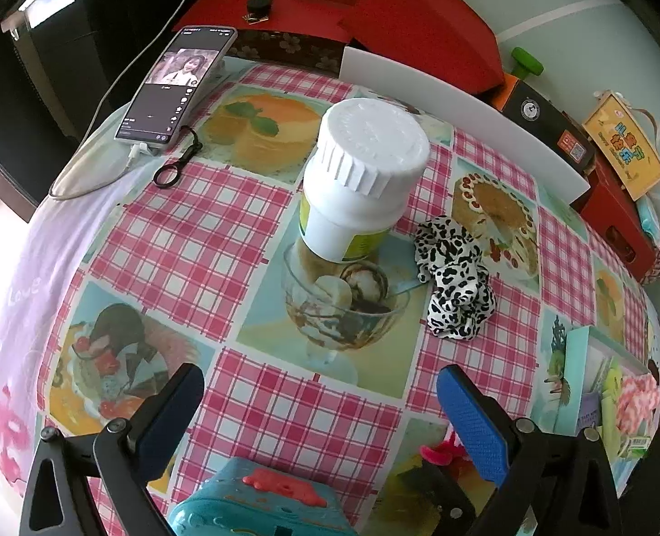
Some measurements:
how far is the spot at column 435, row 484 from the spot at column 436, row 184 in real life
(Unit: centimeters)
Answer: 23.6 cm
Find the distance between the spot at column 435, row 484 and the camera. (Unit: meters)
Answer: 0.118 m
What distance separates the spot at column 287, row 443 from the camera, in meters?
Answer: 0.143 m
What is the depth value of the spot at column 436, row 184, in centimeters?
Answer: 23.5 cm
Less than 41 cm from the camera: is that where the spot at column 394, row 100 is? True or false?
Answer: True
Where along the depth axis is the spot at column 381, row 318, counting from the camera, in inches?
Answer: 7.2 in
